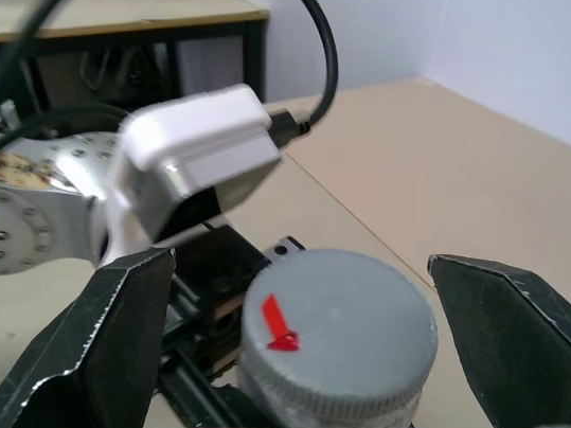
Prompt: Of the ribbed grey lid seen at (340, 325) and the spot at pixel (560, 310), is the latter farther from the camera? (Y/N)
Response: N

